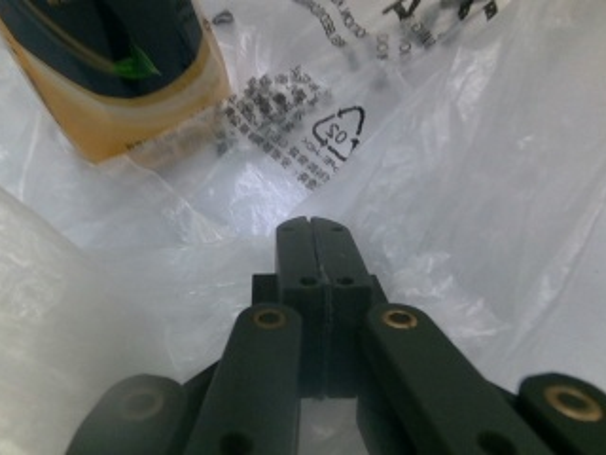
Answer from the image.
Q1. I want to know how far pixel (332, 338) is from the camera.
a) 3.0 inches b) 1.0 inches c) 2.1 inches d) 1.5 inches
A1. a)

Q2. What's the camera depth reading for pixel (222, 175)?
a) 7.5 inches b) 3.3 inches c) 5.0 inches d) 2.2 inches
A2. c)

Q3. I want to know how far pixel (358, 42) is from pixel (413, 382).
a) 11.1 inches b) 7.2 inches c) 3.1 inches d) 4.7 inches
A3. d)

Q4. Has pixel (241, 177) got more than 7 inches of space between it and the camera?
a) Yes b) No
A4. b)

